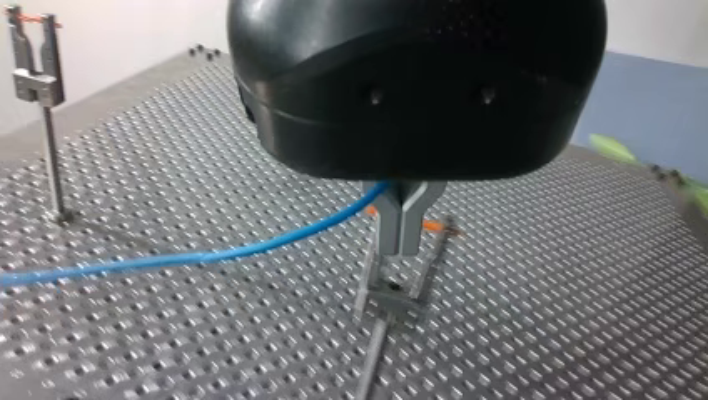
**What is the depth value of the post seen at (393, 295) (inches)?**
Around 9.4 inches

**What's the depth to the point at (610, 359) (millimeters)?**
Around 413 millimeters

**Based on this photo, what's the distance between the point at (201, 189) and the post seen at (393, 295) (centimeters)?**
Around 32.8 centimeters

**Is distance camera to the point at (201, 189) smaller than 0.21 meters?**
No

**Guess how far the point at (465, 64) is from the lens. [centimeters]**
Around 7.5 centimeters

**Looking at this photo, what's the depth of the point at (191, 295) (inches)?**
Around 15.2 inches

